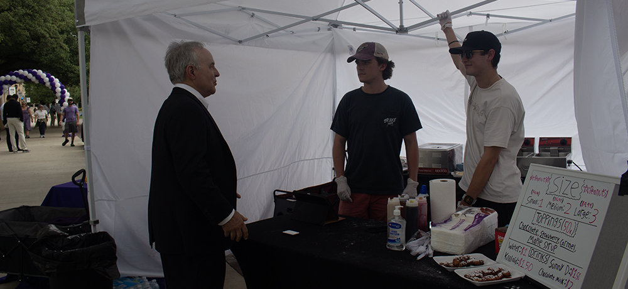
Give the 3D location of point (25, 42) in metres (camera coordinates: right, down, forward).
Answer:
(-14.51, -5.13, 18.64)

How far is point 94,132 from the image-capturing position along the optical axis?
275cm

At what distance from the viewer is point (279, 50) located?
4.12 m

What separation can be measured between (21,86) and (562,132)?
43.1 meters

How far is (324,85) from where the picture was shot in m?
4.82

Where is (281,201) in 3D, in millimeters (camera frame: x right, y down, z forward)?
(-304, 524, 3420)

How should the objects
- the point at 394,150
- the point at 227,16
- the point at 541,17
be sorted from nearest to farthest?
the point at 394,150 < the point at 227,16 < the point at 541,17

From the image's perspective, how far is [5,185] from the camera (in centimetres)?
698

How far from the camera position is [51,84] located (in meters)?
16.4

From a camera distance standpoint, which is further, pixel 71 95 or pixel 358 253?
pixel 71 95

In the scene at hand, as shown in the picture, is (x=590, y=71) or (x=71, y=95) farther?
(x=71, y=95)

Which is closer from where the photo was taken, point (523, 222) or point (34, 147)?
point (523, 222)

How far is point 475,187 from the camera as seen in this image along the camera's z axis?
185 cm

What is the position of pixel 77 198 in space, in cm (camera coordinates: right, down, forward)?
(-231, 53, 363)

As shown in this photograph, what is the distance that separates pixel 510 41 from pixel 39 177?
346 inches

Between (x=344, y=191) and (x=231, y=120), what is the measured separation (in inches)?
65.7

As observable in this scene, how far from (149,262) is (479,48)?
9.81ft

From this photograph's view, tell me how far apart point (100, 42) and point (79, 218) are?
144 cm

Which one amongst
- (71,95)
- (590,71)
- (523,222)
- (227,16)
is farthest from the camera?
(71,95)

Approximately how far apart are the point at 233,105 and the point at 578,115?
2770 mm

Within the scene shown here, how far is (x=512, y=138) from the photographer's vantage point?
186cm

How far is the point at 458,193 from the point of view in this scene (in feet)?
11.1

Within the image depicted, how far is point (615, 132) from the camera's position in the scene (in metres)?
1.69
